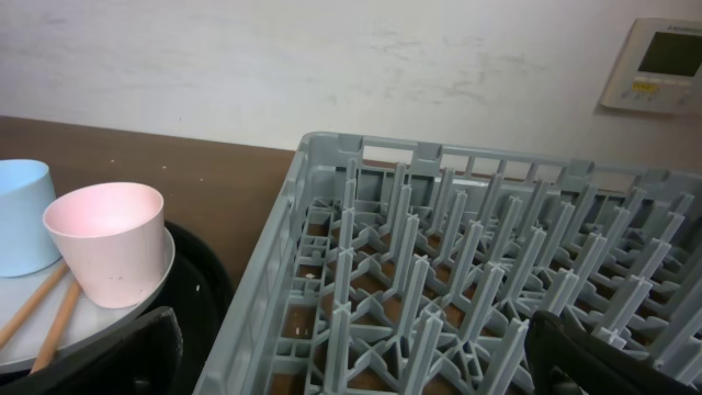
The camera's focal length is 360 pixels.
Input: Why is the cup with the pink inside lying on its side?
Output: It isn't on its side; that cup is standing upright.
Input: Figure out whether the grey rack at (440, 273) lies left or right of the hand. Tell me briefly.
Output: The answer is right.
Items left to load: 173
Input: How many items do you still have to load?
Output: 173 items
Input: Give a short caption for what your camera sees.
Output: Pegged rack beside two pastel cups
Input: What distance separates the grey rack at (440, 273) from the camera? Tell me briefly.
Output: Its depth is about 36.7 centimetres.
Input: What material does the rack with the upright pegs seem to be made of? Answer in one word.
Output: Plastic
